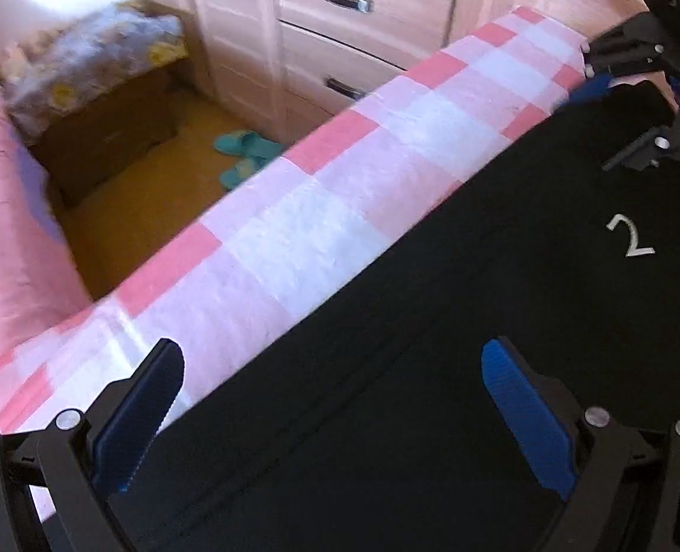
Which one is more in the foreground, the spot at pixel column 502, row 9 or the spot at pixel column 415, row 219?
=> spot at pixel column 415, row 219
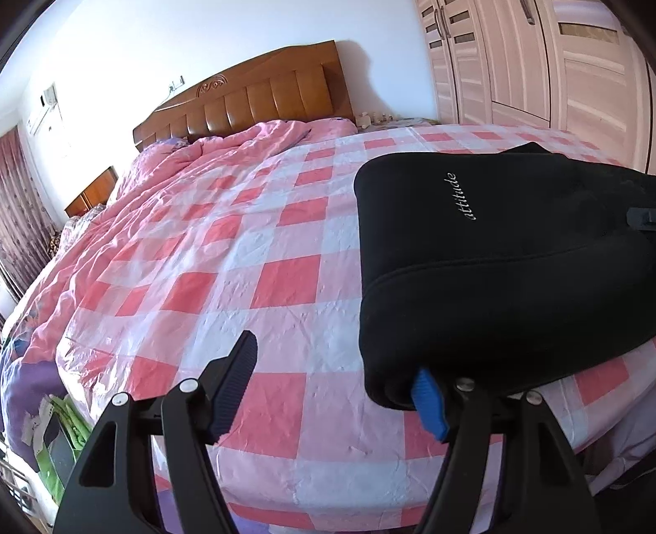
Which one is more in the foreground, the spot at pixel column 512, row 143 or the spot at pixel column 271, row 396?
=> spot at pixel column 271, row 396
